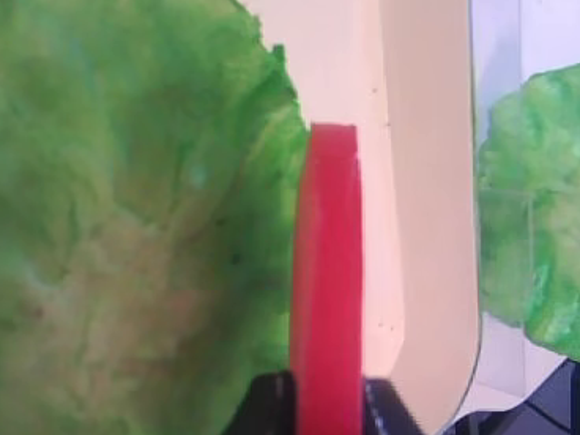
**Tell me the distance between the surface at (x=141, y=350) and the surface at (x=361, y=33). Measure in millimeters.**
They're about 116 mm apart.

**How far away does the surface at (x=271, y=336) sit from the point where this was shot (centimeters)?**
Maybe 19.7 cm.

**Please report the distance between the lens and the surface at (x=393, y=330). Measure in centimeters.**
The surface at (x=393, y=330) sits about 27.3 cm away.

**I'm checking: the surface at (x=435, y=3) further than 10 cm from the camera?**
yes

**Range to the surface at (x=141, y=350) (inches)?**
Somewhere near 6.6 in.

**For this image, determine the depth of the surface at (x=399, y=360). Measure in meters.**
0.276 m.

